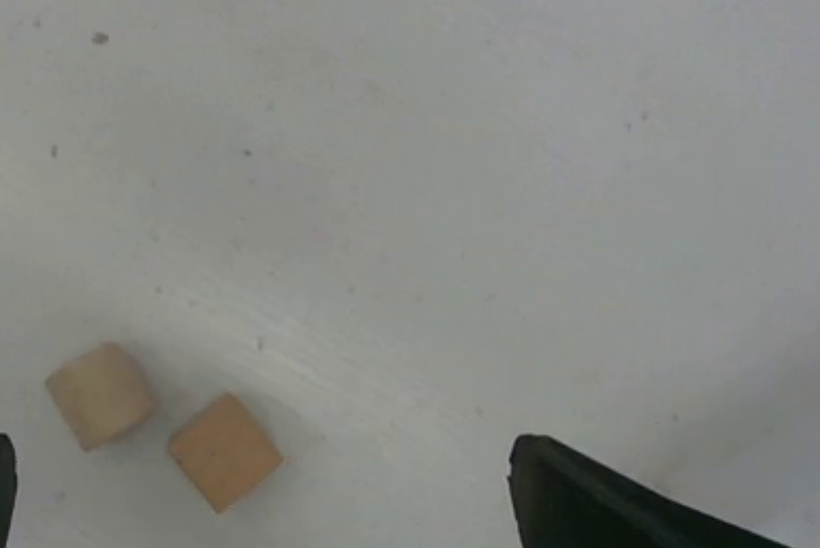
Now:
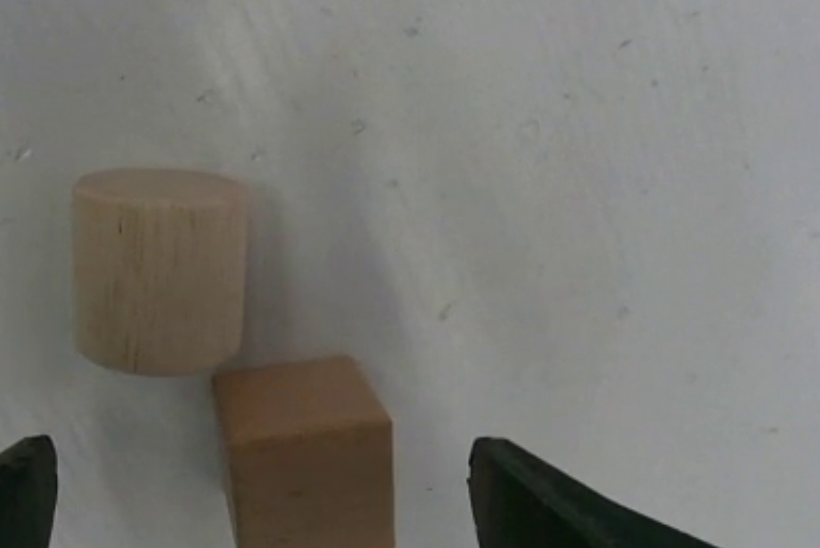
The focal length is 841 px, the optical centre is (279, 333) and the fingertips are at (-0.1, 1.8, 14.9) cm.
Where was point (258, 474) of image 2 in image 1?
[189, 452]
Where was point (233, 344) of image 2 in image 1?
[145, 407]
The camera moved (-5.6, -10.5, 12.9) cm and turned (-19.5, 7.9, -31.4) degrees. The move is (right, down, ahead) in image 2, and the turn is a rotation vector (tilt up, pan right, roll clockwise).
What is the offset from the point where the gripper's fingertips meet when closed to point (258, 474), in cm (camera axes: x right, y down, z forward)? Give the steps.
Match in image 1: (189, 452)
Lens distortion: small
Corrected for the turn = (189, 452) rotated by (19.5, -7.9, 31.4) degrees = (99, 75)
Shift in y = 75 - 474 = -399 px
Pixels from centre = 75 - 333 = -258 px
Depth = (focal length * move down - pixels from centre * move ahead) / shift = (841 * (-10.5) - (-258) * 12.9) / (-399) = (-8830.5 - (-3328.2)) / (-399) = -5502.3 / (-399) = 13.8 cm
Right of the camera = (x - centre x) * depth / focal length = (258 - 279) * 13.8 / 841 = -0.3 cm
Down from the camera = (y - centre y) * depth / focal length = (474 - 333) * 13.8 / 841 = 2.3 cm
Offset = (right, down, depth) - fingertips = (-0.3, 2.3, 13.8) - (-0.1, 1.8, 14.9) = (-0.2, 0.5, -1.1) cm
Between the fingers? yes
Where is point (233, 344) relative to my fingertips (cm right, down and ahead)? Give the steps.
Match in image 1: (145, 407)
Lens distortion: small
Corrected for the turn = (145, 407) rotated by (19.5, -7.9, 31.4) degrees = (79, 6)
Shift in y = 6 - 344 = -338 px
Pixels from centre = 6 - 333 = -327 px
Depth = (focal length * move down - pixels from centre * move ahead) / shift = (841 * (-10.5) - (-327) * 12.9) / (-338) = (-8830.5 - (-4218.3)) / (-338) = -4612.2 / (-338) = 13.6 cm
Right of the camera = (x - centre x) * depth / focal length = (233 - 279) * 13.6 / 841 = -0.7 cm
Down from the camera = (y - centre y) * depth / focal length = (344 - 333) * 13.6 / 841 = 0.2 cm
Offset = (right, down, depth) - fingertips = (-0.7, 0.2, 13.6) - (-0.1, 1.8, 14.9) = (-0.6, -1.6, -1.3) cm
Between the fingers? no
